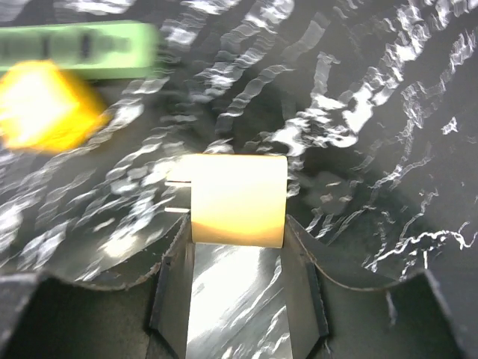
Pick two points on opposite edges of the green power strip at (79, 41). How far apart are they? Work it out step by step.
True size ≈ 5.3 cm
Edge pixels: (79, 23), (79, 75)
Size in the image = 75 − 23 = 52 px
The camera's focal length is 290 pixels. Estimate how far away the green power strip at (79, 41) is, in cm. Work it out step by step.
Depth = focal length × true size ÷ size in the image = 290 × 5.3 ÷ 52 = 29.6 cm
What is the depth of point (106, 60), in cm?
29.7
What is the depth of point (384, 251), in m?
0.285
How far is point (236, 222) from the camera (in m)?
0.130
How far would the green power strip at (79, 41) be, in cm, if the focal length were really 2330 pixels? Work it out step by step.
Depth = focal length × true size ÷ size in the image = 2330 × 5.3 ÷ 52 = 237.5 cm
